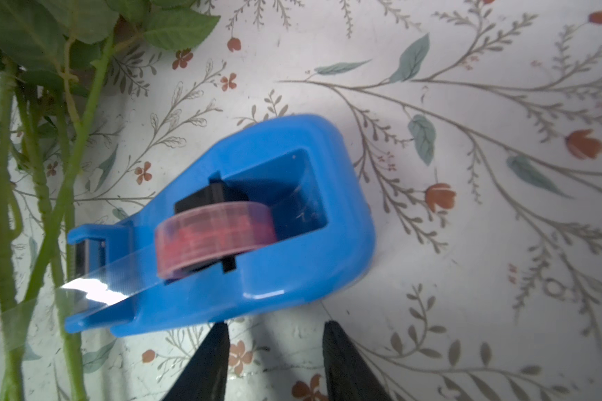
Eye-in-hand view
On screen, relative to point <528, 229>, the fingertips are lower.
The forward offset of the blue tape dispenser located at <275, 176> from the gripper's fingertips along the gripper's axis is 2.5 cm.
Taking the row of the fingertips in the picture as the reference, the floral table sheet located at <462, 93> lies above it.
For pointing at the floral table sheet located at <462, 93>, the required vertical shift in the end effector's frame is up.
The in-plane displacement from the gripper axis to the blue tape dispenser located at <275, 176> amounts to 0.1 cm to the left and 5.5 cm up.
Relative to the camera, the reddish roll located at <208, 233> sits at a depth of 7.9 cm.
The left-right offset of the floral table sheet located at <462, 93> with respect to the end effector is 8.4 cm to the right.
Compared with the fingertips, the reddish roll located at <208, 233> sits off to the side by 2.4 cm to the left.
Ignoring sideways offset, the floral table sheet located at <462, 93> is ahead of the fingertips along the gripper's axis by 5.4 cm.
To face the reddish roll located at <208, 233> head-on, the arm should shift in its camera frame up.
